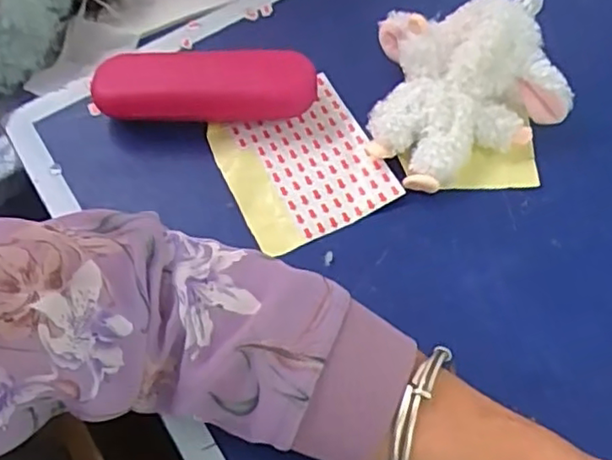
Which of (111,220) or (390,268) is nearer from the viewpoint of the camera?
(111,220)

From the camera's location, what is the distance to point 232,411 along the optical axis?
0.316m

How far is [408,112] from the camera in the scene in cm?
41.5

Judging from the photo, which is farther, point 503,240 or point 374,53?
point 374,53

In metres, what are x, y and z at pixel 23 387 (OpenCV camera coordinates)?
(-0.119, 0.066, 0.265)

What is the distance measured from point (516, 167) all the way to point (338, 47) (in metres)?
0.150

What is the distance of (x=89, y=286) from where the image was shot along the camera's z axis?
0.934ft

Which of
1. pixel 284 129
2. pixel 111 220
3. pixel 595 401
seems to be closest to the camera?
pixel 111 220

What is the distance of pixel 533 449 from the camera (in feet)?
0.943

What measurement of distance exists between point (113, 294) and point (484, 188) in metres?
0.250

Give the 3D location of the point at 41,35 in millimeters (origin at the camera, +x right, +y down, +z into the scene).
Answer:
(-204, -150, 499)

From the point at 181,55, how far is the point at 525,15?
228 mm

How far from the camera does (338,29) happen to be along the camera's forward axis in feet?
1.526

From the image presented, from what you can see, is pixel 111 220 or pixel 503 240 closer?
pixel 111 220

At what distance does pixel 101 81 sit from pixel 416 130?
0.697 ft

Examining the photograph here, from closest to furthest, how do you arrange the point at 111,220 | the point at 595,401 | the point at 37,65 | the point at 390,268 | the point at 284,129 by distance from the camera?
the point at 111,220
the point at 595,401
the point at 390,268
the point at 284,129
the point at 37,65

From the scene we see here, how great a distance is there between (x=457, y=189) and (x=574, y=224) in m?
0.074

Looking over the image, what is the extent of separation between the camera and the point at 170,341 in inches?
11.82

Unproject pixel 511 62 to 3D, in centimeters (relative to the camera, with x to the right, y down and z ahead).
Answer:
(13.0, -10.6, 41.3)

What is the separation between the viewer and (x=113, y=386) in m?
0.298

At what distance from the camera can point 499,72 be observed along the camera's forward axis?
414 mm

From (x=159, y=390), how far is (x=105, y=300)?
72 mm

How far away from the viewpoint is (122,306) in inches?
11.35
